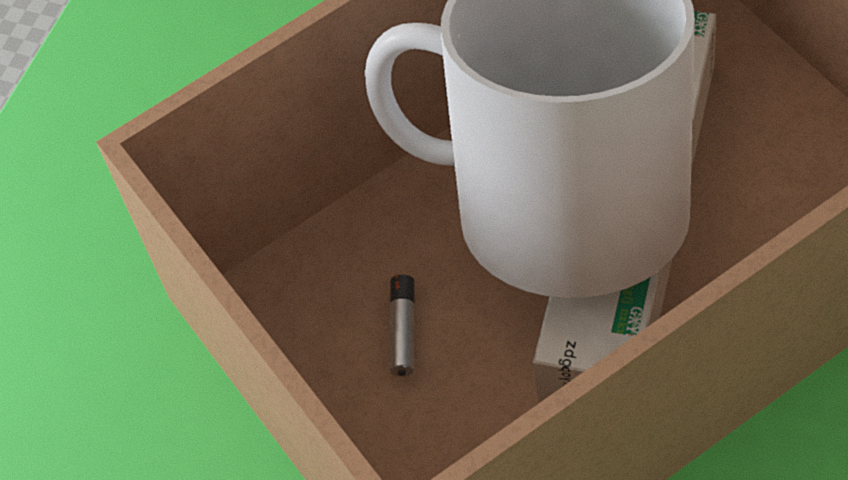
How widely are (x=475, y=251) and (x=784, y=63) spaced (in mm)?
195

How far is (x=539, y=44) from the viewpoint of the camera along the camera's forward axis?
0.708 metres

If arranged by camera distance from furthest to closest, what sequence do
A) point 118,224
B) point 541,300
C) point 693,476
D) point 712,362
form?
point 118,224
point 541,300
point 693,476
point 712,362

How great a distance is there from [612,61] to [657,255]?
3.26 inches

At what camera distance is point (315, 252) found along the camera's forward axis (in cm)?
77.9

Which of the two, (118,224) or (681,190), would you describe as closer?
(681,190)

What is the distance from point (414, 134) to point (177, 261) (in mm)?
110

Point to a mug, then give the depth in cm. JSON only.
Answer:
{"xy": [564, 157], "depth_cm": 63.3}

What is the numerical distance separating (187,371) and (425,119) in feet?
0.501

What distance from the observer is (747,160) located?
2.555 feet

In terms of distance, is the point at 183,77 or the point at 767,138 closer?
the point at 767,138

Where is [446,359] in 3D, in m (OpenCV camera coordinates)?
(0.009, 0.050, 0.743)

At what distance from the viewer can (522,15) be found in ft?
2.282

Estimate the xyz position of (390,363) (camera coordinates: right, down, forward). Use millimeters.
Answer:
(-14, 51, 736)

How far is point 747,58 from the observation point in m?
0.808

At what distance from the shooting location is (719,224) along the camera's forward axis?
763 mm

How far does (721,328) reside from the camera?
2.072 ft

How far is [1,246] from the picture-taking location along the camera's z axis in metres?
0.803
